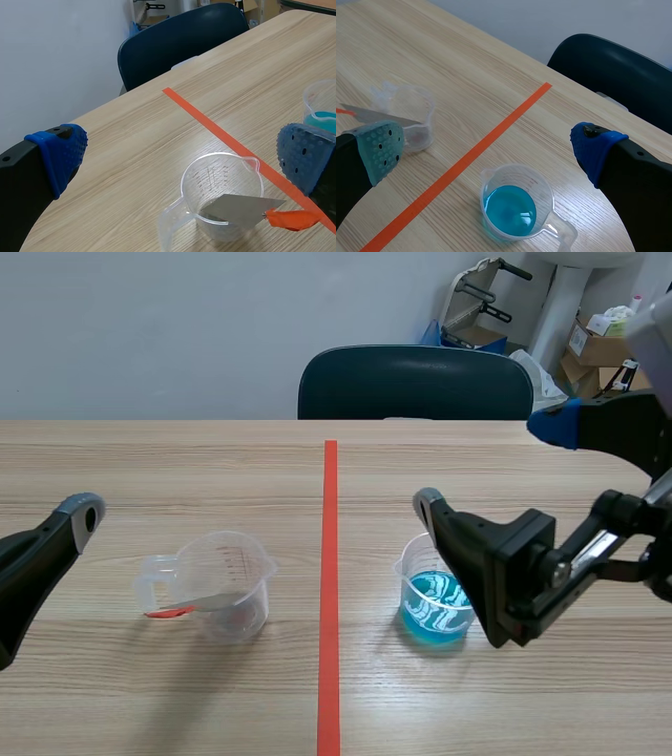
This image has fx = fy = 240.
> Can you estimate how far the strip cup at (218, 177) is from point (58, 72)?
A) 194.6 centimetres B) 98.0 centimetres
B
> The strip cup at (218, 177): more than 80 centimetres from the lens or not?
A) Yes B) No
B
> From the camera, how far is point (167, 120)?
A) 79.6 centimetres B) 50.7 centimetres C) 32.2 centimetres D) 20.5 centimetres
B
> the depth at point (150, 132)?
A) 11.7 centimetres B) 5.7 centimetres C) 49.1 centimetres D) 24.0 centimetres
C
